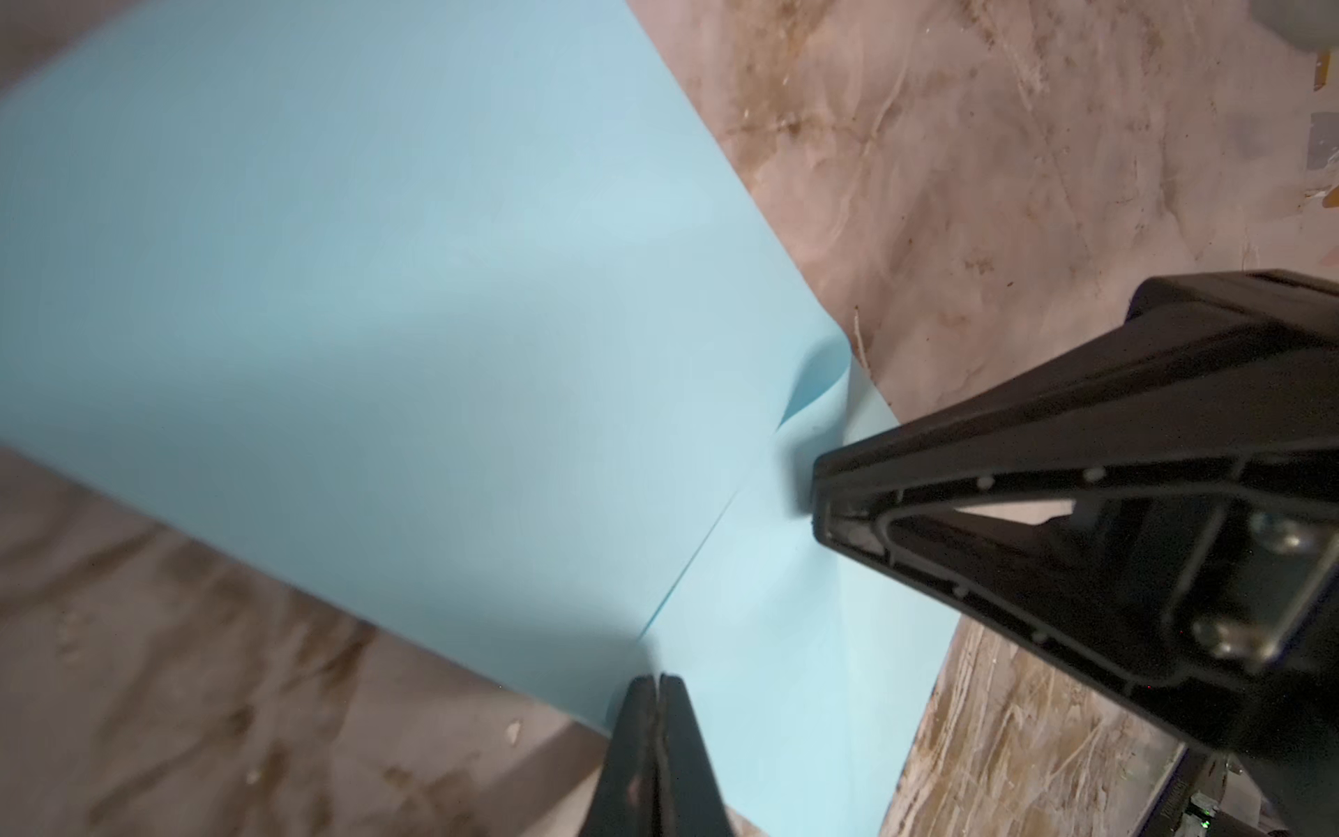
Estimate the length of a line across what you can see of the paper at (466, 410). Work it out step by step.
True span ≈ 10.2 cm
Edges: (361, 617), (653, 46)
Span in pixels = √((653 − 361)² + (617 − 46)²) = 641 px
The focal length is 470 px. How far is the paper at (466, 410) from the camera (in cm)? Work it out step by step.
Depth = focal length × true span / span in pixels = 470 × 10.2 / 641 = 7.5 cm
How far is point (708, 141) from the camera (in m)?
0.092
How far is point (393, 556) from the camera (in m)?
0.072
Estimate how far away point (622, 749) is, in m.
0.075
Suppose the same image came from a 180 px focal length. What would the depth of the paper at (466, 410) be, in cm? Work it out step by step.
Depth = focal length × true span / span in pixels = 180 × 10.2 / 641 = 2.9 cm
